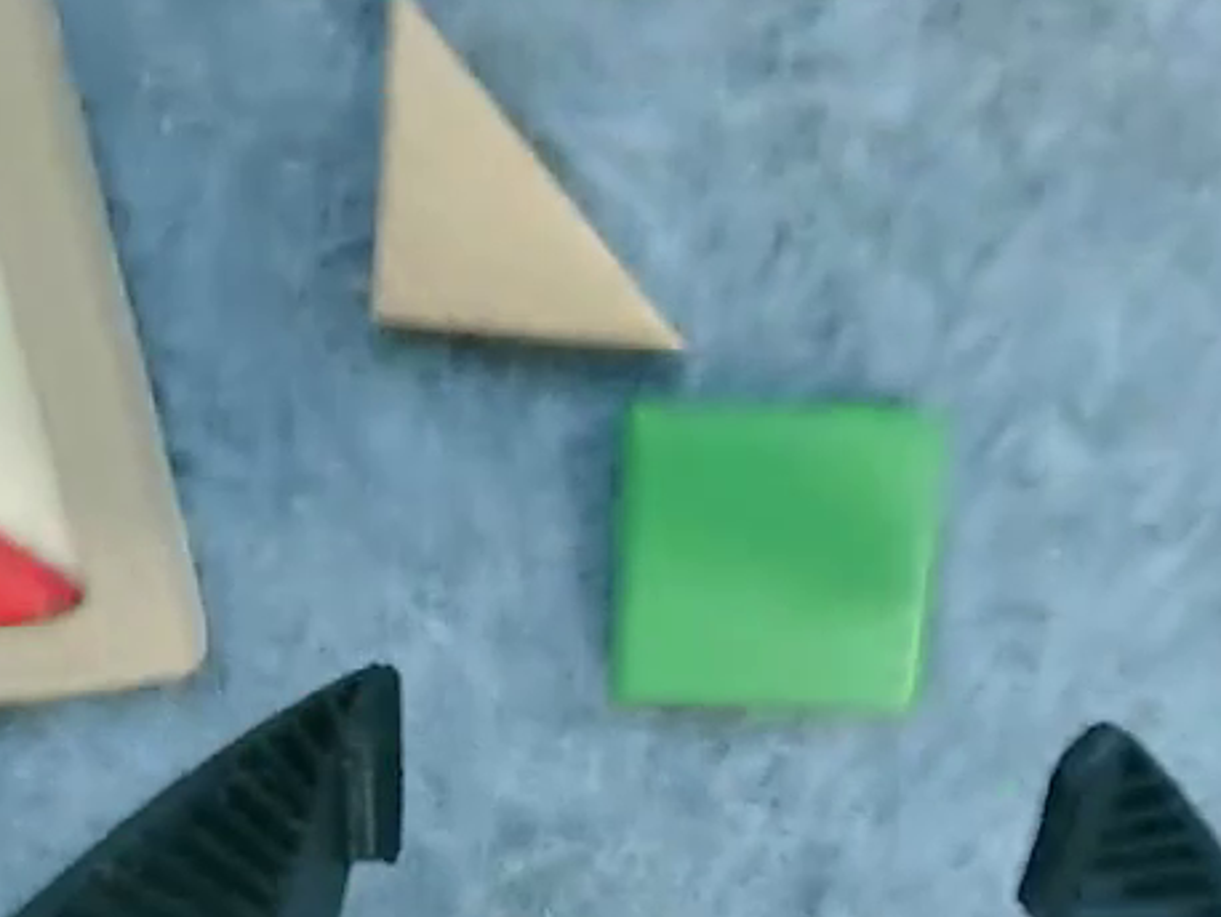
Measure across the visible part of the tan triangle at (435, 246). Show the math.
True size ≈ 2.3 cm
Endpoints: (371, 297), (541, 163)
Apparent size = √((541 - 371)² + (297 - 163)²) = 216 px
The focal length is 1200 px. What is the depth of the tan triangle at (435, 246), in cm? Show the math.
Distance = focal length × true size / apparent size = 1200 × 2.3 / 216 = 12.8 cm
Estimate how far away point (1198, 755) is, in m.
0.150
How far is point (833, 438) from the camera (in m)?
0.131
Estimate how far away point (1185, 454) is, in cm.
13.9
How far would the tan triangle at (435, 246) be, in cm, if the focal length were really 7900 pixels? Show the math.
Distance = focal length × true size / apparent size = 7900 × 2.3 / 216 = 84.1 cm
